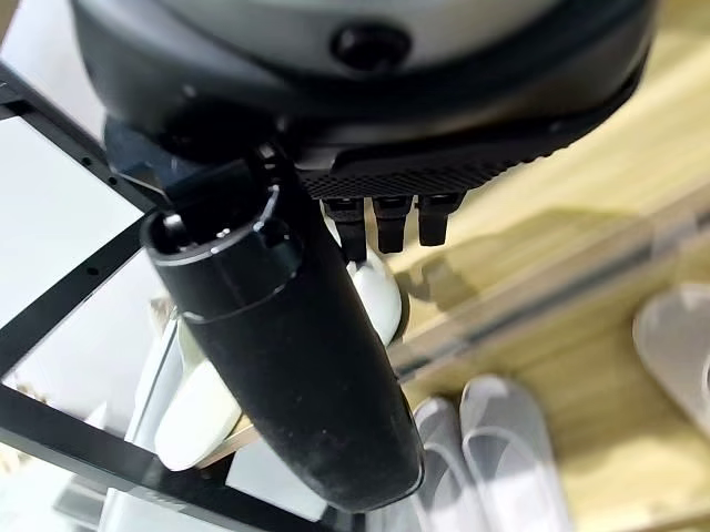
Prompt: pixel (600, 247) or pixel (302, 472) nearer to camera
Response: pixel (302, 472)

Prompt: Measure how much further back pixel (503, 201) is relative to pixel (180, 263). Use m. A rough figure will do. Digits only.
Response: 0.15

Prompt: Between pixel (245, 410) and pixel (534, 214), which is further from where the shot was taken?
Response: pixel (534, 214)

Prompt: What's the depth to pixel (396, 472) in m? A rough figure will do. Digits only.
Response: 0.08

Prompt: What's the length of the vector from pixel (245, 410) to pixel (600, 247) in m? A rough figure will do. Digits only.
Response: 0.16

